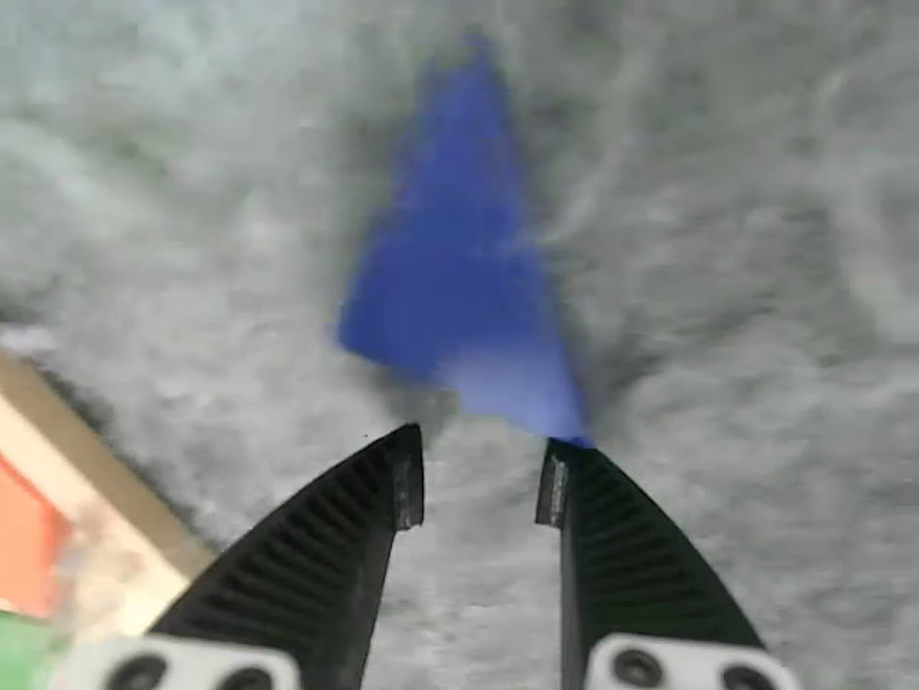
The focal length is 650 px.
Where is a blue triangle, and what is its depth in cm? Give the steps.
Position in the image: (448, 308)
Endpoints: (353, 289), (530, 245)
Span in the image = √((530 − 353)² + (289 − 245)²) = 182 px
Real span ≈ 3.0 cm
Distance from the camera = focal length × real span / span in the image = 650 × 3.0 / 182 = 10.7 cm
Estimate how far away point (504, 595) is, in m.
0.143
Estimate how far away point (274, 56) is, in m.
0.090
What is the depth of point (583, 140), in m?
0.095
